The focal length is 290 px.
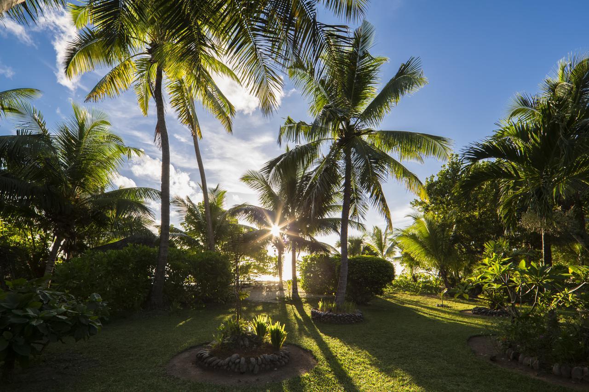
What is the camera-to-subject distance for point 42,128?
11.6 metres

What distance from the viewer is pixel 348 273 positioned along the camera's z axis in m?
12.3

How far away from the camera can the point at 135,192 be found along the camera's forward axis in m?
13.5

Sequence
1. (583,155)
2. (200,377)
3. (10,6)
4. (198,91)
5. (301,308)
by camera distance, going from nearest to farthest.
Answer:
(10,6)
(200,377)
(583,155)
(198,91)
(301,308)

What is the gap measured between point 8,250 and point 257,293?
1180cm

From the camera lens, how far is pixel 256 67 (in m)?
4.54

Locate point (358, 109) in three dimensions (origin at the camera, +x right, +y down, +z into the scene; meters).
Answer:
(2.30, -3.13, 10.45)

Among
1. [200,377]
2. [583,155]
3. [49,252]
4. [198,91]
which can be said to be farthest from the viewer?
[49,252]

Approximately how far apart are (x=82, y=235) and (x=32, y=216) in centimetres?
392

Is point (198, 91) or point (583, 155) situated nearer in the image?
point (583, 155)

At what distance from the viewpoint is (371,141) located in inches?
440

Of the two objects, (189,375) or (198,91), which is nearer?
(189,375)

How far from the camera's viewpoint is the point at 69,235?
11.9 meters

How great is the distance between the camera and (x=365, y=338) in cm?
724

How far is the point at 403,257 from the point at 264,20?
62.5ft

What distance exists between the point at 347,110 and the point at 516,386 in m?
8.00

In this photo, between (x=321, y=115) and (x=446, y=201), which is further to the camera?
(x=446, y=201)

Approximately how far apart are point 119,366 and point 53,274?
592 cm

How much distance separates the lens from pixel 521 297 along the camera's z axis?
230 inches

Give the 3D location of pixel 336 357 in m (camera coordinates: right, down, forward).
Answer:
(0.84, 3.25, 5.80)

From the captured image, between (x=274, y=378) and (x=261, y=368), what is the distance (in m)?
0.37

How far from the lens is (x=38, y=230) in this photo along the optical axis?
13062 mm

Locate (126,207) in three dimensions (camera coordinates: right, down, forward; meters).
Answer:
(-6.83, 0.47, 11.77)
